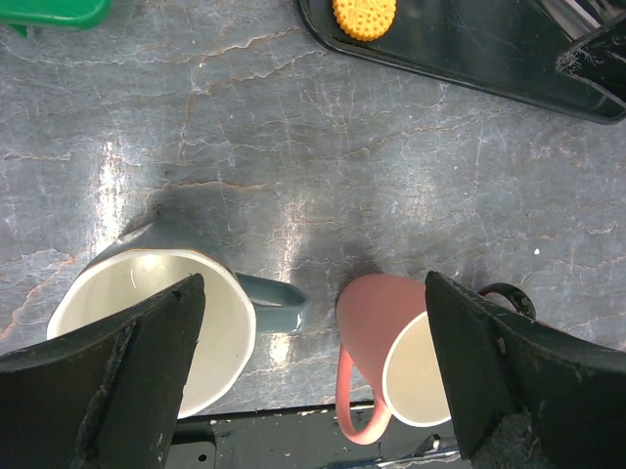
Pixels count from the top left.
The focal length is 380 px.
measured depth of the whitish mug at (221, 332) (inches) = 7.7
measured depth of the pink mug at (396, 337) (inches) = 8.7
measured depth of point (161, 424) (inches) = 4.3
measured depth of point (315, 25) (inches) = 10.6
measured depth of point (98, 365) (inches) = 3.1
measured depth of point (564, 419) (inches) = 2.5
